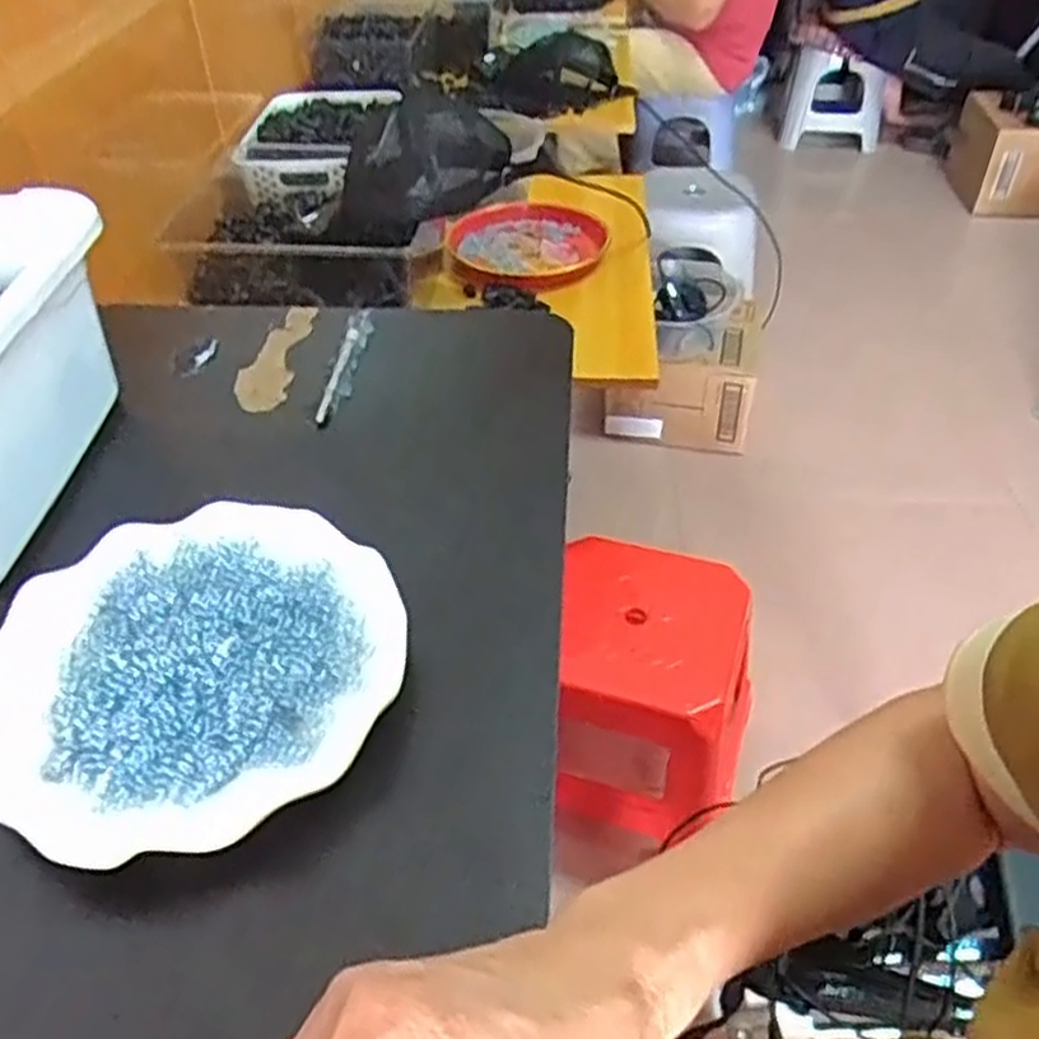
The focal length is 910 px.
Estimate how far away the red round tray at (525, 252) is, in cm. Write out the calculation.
Opposite edges: (443, 237), (604, 253)
Real size ≈ 22.4 cm
Size in the image = √((604 − 443)² + (253 − 237)²) = 162 px
Distance from the camera = focal length × real size / size in the image = 910 × 22.4 / 162 = 125.8 cm
